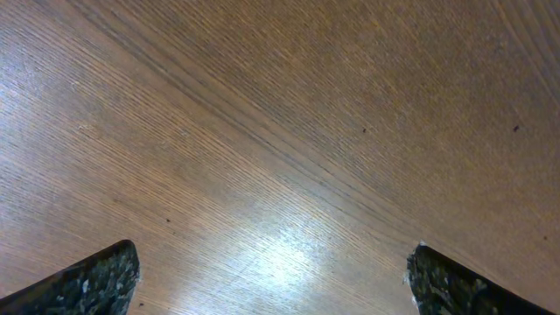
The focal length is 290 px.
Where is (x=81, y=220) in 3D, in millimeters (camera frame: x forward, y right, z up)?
(208, -147, -46)

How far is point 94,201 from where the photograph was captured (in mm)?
203

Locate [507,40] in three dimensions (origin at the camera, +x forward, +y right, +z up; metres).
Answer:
(0.187, 0.151, 0.078)

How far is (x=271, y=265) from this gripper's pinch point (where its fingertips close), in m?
0.165

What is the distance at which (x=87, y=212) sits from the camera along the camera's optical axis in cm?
20.5

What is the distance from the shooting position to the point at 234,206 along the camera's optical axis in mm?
218

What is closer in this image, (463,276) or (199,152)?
(463,276)

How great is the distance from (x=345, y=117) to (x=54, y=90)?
183 millimetres

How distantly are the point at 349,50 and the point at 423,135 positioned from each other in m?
0.087

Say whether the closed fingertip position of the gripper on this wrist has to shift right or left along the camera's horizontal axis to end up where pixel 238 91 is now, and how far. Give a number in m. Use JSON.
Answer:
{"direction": "left", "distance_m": 0.026}

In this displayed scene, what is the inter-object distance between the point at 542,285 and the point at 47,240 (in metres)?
0.473

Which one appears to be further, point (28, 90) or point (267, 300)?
point (267, 300)

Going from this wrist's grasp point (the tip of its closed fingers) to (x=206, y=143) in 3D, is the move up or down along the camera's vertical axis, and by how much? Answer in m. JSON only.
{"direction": "up", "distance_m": 0.043}

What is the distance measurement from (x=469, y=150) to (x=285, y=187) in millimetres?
146

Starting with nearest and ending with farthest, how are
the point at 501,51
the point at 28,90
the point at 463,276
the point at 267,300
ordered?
the point at 463,276 < the point at 28,90 < the point at 501,51 < the point at 267,300

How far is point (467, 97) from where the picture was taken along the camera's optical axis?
0.658 ft

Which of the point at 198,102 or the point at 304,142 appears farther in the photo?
the point at 304,142

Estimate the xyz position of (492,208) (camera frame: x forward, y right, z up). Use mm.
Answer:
(249, 187, -45)

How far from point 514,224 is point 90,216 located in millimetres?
361

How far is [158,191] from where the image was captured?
20.5 cm

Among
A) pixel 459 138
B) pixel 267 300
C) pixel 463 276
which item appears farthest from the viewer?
pixel 267 300

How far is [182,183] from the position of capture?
20.4 centimetres

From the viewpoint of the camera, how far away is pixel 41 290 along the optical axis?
6.0 centimetres

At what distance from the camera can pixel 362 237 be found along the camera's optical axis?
24.6 centimetres

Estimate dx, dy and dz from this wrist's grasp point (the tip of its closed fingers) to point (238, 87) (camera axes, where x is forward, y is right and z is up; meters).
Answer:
(0.085, -0.026, 0.079)

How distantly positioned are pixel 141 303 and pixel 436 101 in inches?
11.53

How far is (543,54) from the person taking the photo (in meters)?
0.194
